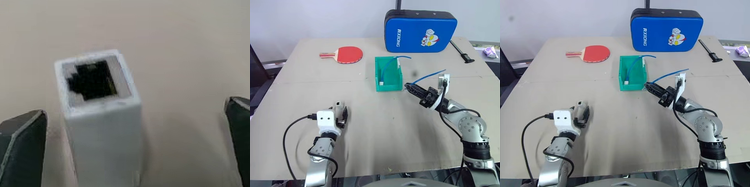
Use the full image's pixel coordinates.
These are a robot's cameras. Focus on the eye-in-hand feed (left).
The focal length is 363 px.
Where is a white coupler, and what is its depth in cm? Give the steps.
Position in the image: (102, 118)
Edge pixels: (65, 129), (141, 116)
Size in pixels = sqrt((141 - 65)^2 + (129 - 116)^2) = 77 px
Actual size: about 1.8 cm
Depth = focal length * actual size / size in pixels = 363 * 1.8 / 77 = 8.5 cm
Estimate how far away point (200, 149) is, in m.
0.108
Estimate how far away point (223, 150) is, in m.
0.107
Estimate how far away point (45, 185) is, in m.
0.105
